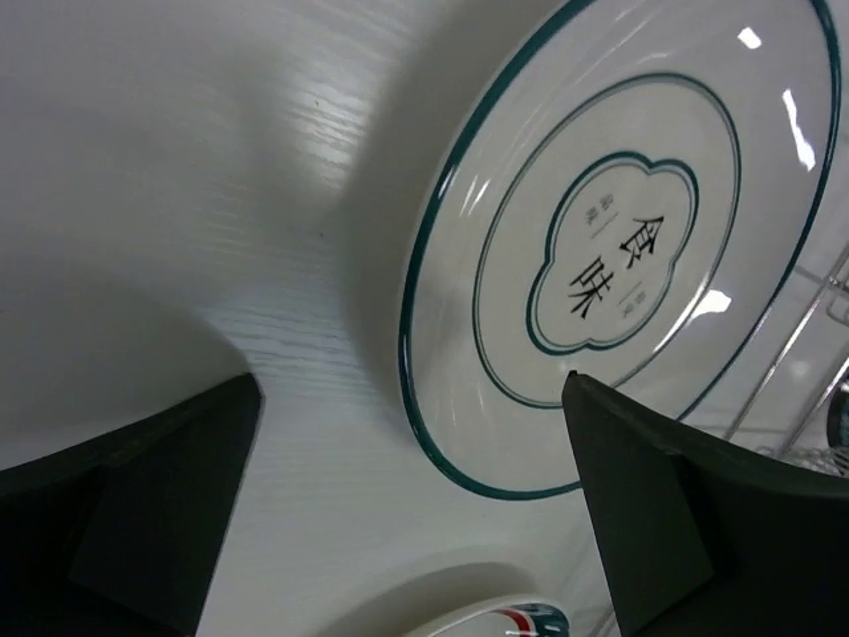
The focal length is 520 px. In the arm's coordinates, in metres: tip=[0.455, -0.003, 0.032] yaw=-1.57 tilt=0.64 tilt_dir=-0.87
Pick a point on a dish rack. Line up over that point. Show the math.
Dish rack: at (829, 301)
Where the gripper would land: (404, 382)
Error right in the picture: about 0.310 m
Error up in the picture: about -0.056 m, ignoring height (the point only appears above the landing spot because of the viewpoint)
Picture right, in the arm's axes = (cos(yaw), sin(yaw)) = (cos(-1.57), sin(-1.57)) = (0.001, -1.000)
Picture up, in the arm's axes = (-sin(yaw), cos(yaw)) = (1.000, 0.001)
Move = error right * picture right + error up * picture up = 0.310 * (0.001, -1.000) + (-0.056) * (1.000, 0.001) = (-0.056, -0.310) m
Goal = tip + move = (0.455, -0.003) + (-0.056, -0.310) = (0.399, -0.313) m
Length of the move = sqrt((-0.056)^2 + (-0.310)^2) = 0.315 m
Lined up already (within 0.02 m)? 0.315 >= 0.02, so no
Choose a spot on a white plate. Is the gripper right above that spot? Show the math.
White plate: at (620, 209)
Where the gripper would land: (404, 382)
Error right in the picture: about 0.095 m
Error up in the picture: about 0.034 m
Picture right, in the arm's axes = (cos(yaw), sin(yaw)) = (cos(-1.57), sin(-1.57)) = (0.001, -1.000)
Picture up, in the arm's axes = (-sin(yaw), cos(yaw)) = (1.000, 0.001)
Move = error right * picture right + error up * picture up = 0.095 * (0.001, -1.000) + 0.034 * (1.000, 0.001) = (0.034, -0.095) m
Goal = tip + move = (0.455, -0.003) + (0.034, -0.095) = (0.489, -0.098) m
Length of the move = sqrt(0.034^2 + (-0.095)^2) = 0.101 m
Lined up (within 0.02 m)? 0.101 >= 0.02, so no
